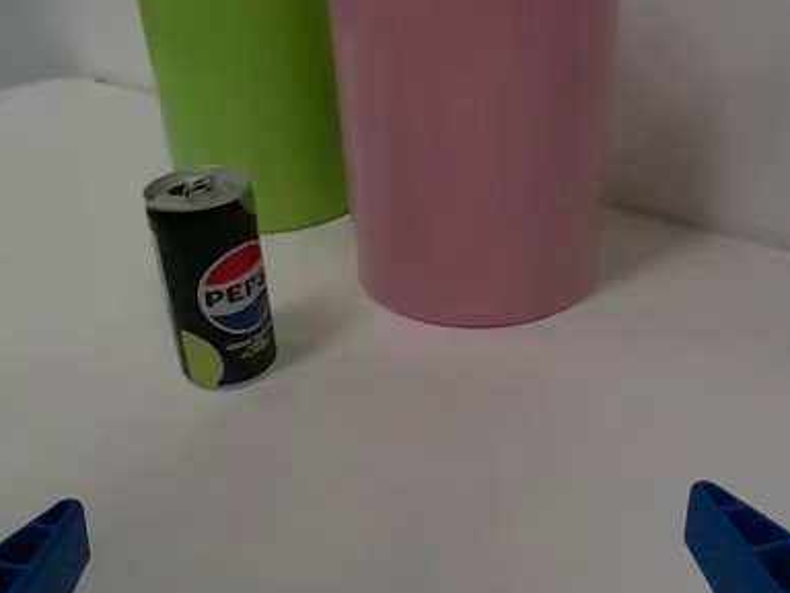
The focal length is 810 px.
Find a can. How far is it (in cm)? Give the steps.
Position in the image: (206, 241)
Edges: (193, 168), (229, 384)
Size in pixels = √((229 - 193)² + (384 - 168)²) = 219 px
Physical size ≈ 11.1 cm
Depth = focal length · physical size / size in pixels = 810 · 11.1 / 219 = 41.1 cm
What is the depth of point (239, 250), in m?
0.386
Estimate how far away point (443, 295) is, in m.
0.447
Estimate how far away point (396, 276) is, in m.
0.460
